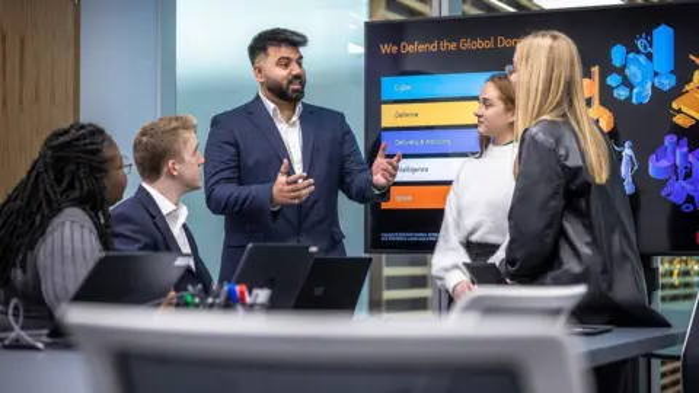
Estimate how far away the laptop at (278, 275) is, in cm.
281.6
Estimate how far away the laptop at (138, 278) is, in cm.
255.5
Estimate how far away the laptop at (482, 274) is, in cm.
300.9
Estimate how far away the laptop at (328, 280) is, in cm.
301.2
